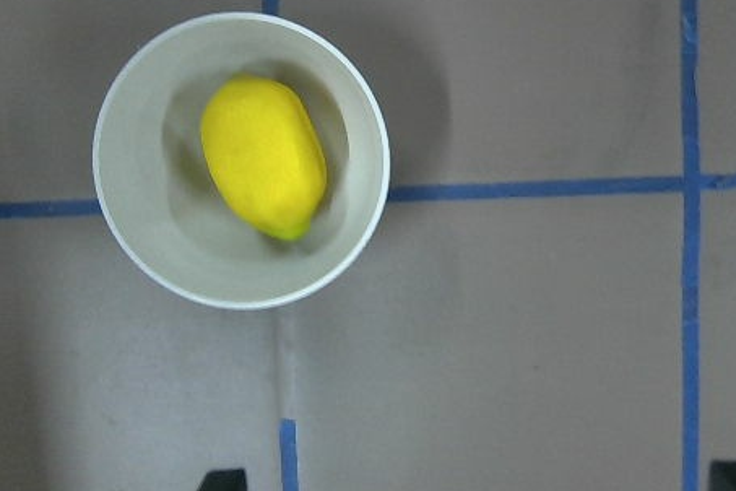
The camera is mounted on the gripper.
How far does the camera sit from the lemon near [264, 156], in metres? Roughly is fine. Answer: Its depth is about 0.40 m.
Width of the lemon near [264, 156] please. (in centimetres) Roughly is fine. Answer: I'd say 6 cm.
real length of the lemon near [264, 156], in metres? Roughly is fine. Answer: Around 0.09 m long.
